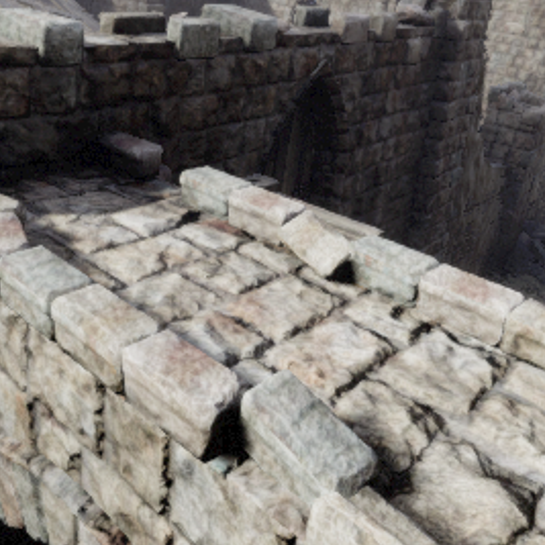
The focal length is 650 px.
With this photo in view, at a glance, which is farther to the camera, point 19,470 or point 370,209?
point 370,209

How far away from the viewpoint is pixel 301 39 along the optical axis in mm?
7671

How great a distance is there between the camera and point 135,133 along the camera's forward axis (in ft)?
20.6

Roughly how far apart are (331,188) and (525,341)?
6.36 m

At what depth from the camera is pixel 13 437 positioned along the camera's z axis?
4153 millimetres

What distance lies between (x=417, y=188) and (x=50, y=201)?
8.29 m

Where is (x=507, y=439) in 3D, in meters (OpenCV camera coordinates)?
(1.09, 0.75, 3.10)

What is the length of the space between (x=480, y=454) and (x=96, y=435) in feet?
6.02

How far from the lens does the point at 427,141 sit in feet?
38.1

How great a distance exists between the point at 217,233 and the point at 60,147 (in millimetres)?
1810

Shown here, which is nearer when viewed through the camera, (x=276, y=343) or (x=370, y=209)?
(x=276, y=343)

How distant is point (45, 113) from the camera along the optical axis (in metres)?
5.42

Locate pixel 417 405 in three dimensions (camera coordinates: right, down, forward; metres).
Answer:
(0.71, 0.62, 3.27)

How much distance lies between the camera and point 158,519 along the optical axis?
323cm

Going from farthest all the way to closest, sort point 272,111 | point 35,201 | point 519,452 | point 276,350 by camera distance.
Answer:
point 272,111 → point 35,201 → point 276,350 → point 519,452

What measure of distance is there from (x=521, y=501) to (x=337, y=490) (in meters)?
0.82

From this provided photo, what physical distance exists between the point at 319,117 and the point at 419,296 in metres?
5.63

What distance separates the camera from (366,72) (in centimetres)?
917

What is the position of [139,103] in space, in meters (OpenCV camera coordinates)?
(-1.25, -1.64, 6.15)

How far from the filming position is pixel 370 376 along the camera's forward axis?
3.44 metres

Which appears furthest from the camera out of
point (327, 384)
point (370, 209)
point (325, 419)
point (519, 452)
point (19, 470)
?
point (370, 209)

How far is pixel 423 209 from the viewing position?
39.7 ft

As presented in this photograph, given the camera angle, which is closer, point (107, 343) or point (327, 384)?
point (107, 343)
